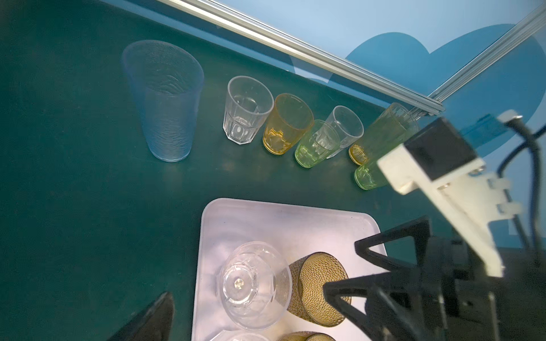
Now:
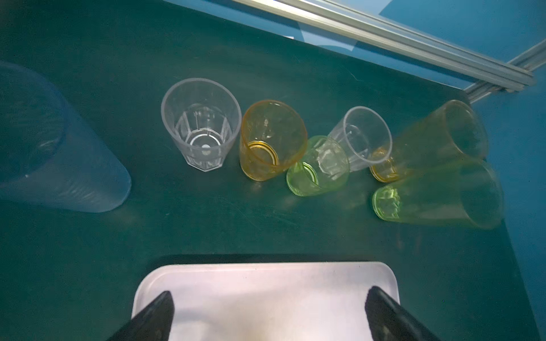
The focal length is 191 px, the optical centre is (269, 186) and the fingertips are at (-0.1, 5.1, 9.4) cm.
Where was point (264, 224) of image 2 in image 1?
[282, 182]
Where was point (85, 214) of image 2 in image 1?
[160, 161]
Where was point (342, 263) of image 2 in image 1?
[341, 211]
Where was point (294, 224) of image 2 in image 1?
[303, 185]
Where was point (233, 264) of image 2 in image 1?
[266, 202]
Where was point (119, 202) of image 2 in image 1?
[182, 157]
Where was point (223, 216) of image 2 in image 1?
[254, 174]
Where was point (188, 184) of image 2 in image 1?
[228, 151]
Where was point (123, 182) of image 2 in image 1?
[191, 140]
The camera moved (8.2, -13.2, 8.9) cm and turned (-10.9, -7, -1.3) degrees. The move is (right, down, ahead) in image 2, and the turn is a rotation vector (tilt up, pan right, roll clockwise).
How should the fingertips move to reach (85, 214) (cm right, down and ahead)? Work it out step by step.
Match in image 1: (160, 161)
Lens distortion: small
With the camera's turn undone = (160, 161) rotated by (10.9, 7, 1.3) degrees = (186, 123)
Parallax in x = 186 − 85 = 101 px
Pixels from centre = 186 − 269 = -83 px
Depth = (focal length × move right − pixels from centre × move ahead) / parallax = (191 × 8.2 − (-83) × 8.9) / 101 = (1566.2 − (-738.7)) / 101 = 2304.9 / 101 = 22.8 cm
Right of the camera ≈ -22.0 cm
Down from the camera ≈ 3.1 cm
Offset = (right, down, depth) − fingertips = (-22.0, 3.1, 22.8) − (-0.1, 5.1, 9.4) = (-21.9, -2.0, 13.4) cm
If I closed now, would that point be between the fingertips? no
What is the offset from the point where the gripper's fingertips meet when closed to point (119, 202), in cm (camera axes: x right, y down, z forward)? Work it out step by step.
Match in image 1: (182, 157)
Lens distortion: small
With the camera's turn undone = (182, 157) rotated by (10.9, 7, 1.3) degrees = (207, 119)
Parallax in x = 207 − 119 = 88 px
Pixels from centre = 207 − 269 = -62 px
Depth = (focal length × move right − pixels from centre × move ahead) / parallax = (191 × 8.2 − (-62) × 8.9) / 88 = (1566.2 − (-551.8)) / 88 = 2118 / 88 = 24.1 cm
Right of the camera = (x − centre x) × depth / focal length = (119 − 269) × 24.1 / 191 = -18.9 cm
Down from the camera = (y − centre y) × depth / focal length = (202 − 186) × 24.1 / 191 = 2.0 cm
Offset = (right, down, depth) − fingertips = (-18.9, 2.0, 24.1) − (-0.1, 5.1, 9.4) = (-18.8, -3.1, 14.7) cm
If I closed now, would that point be between the fingertips? no
